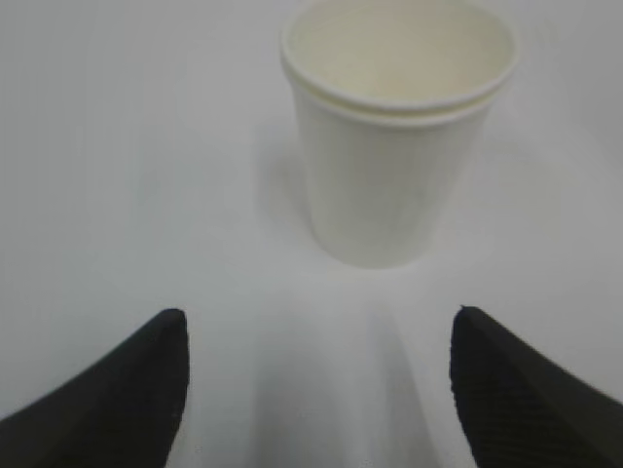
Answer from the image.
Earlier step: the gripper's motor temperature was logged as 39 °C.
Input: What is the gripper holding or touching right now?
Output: The gripper doesn't appear to be holding anything.
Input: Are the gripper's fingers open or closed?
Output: They are open.
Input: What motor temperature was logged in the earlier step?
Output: 39 °C
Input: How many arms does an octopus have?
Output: An octopus has eight arms.
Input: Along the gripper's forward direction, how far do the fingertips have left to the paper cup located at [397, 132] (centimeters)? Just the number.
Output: 2.7
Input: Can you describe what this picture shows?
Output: A plain off-white cup stands upright on a pale, smooth surface, with two dark gripper fingers at the bottom corners of the view.
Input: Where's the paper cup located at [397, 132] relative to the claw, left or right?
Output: right
